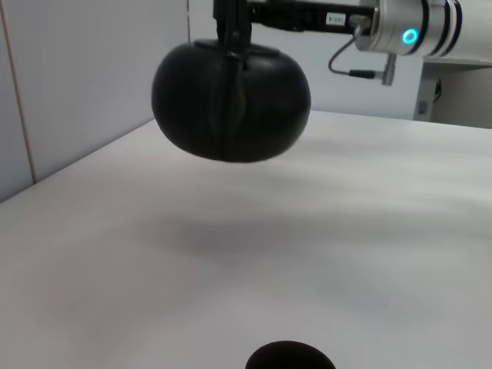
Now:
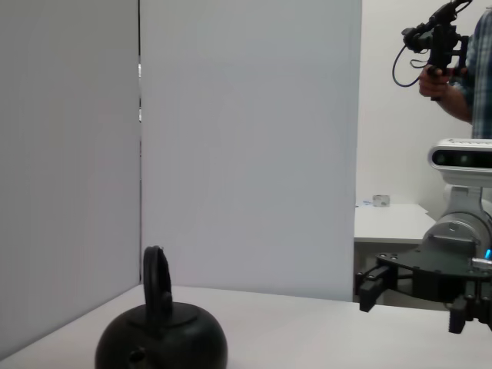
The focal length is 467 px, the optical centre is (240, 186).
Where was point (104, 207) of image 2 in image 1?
[151, 12]
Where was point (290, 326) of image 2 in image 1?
[348, 142]
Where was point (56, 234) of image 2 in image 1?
[106, 40]
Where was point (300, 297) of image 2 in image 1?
[356, 115]
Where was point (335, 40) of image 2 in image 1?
out of view
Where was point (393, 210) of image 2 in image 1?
hidden
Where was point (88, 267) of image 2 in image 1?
[141, 77]
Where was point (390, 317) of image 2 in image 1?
[454, 136]
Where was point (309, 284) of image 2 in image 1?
[368, 101]
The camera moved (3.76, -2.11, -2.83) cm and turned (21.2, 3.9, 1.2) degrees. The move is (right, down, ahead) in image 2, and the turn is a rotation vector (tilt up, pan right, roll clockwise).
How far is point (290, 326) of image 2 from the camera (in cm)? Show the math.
In image 1: (348, 142)
Lens distortion: small
Without the rotation = (348, 142) rotated by (-21.2, -3.9, -1.2) degrees = (319, 316)
Disparity in x = 319 - 290 = 29 px
Pixels from centre = 319 - 240 = 79 px
Depth = (focal length * move right - pixels from centre * move ahead) / disparity = (467 * 3.76 - 79 * (-2.83)) / 29 = (1755.92 - (-223.57)) / 29 = 1979.49 / 29 = 68.3 cm
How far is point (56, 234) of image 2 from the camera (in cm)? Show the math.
In image 1: (106, 40)
Lens distortion: small
Without the rotation = (106, 40) rotated by (-21.2, -3.9, -1.2) degrees = (76, 219)
Disparity in x = 76 - 56 = 20 px
Pixels from centre = 76 - 240 = -164 px
Depth = (focal length * move right - pixels from centre * move ahead) / disparity = (467 * 3.76 - (-164) * (-2.83)) / 20 = (1755.92 - 464.12) / 20 = 1291.8 / 20 = 64.6 cm
